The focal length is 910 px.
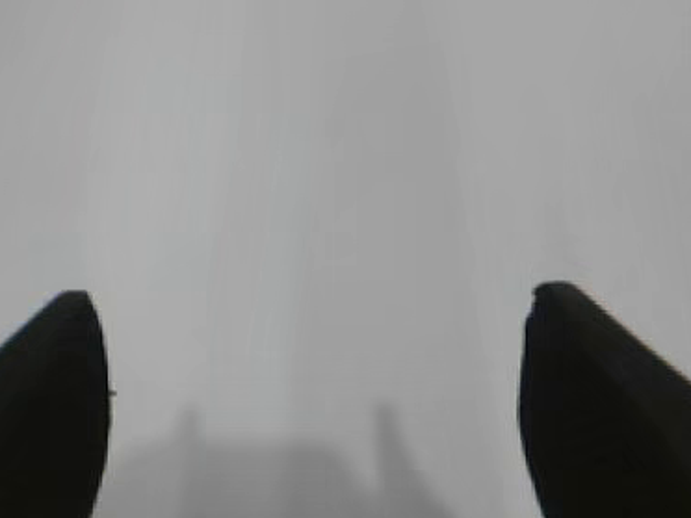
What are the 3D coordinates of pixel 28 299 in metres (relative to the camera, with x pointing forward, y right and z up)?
(0.304, -0.105, -0.013)

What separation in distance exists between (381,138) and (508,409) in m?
0.111

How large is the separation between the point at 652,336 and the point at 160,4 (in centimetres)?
23.3

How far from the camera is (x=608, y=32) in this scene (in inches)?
14.41

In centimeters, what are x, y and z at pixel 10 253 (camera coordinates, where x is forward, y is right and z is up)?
(31.3, -11.5, 0.2)

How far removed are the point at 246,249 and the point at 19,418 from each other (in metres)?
0.223

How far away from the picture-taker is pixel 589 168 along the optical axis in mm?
331

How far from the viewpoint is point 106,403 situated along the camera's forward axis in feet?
0.397

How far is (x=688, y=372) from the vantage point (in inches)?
11.43

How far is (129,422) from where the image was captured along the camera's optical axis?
282mm

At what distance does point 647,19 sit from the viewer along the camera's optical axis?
1.212 ft

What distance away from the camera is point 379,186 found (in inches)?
12.87

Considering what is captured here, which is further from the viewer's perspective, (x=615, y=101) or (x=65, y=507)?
(x=615, y=101)

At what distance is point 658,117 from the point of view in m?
0.342

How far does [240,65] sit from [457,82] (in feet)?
0.284

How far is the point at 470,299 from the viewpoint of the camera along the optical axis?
303mm

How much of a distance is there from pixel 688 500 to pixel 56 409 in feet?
0.208

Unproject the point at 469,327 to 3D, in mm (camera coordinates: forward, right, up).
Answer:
(298, 40, -22)

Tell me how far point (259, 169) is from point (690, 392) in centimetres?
25.1

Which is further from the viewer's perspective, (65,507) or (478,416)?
(478,416)
